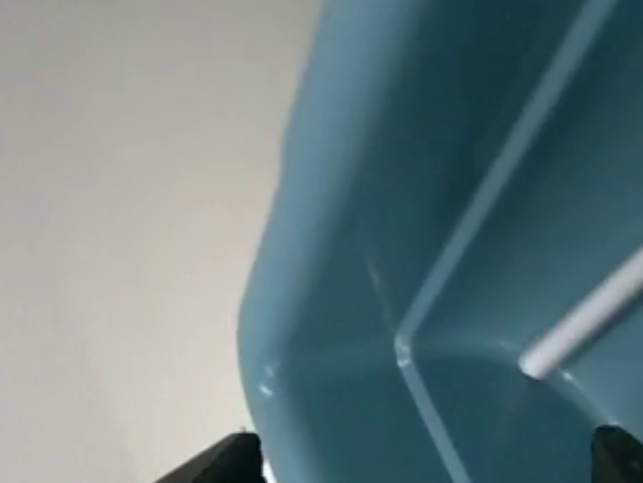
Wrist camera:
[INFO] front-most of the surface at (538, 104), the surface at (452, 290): surface at (538, 104)
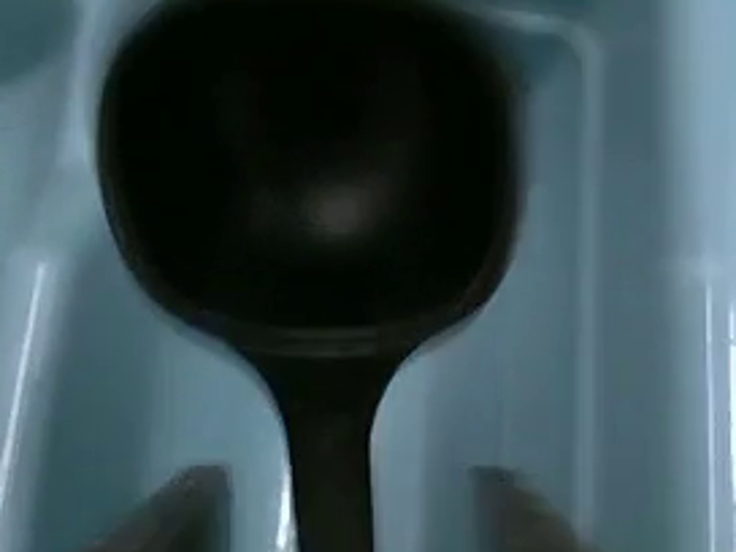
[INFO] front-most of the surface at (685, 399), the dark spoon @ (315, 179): dark spoon @ (315, 179)
